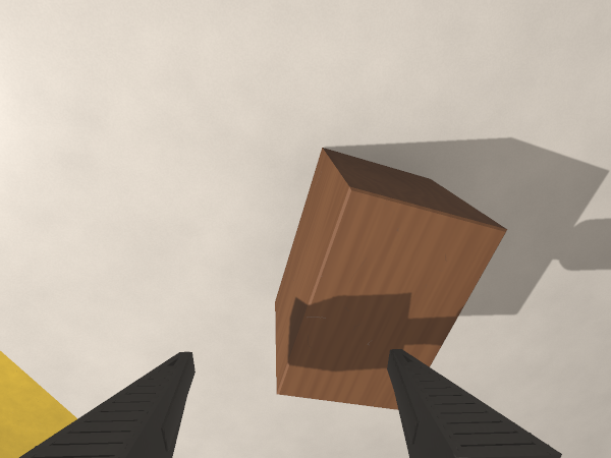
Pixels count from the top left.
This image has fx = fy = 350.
- the block at (373, 278) further from lens than pixel (458, 108)
= No
- How much distance separates the camera from pixel (565, 321) (inches)? Roughly is fine.
= 9
- What is the distance between the camera and pixel (455, 297) (inches)? Roughly is fine.
= 5
- Find the distance between pixel (455, 297) and pixel (356, 218). Report lengths in inches. Roughly is fine.
= 2
- Let me know the depth of pixel (258, 48). Report lengths in inches. Roughly is fine.
= 6
- Report the depth value at pixel (356, 218). Report lengths in inches. Roughly is fine.
= 4
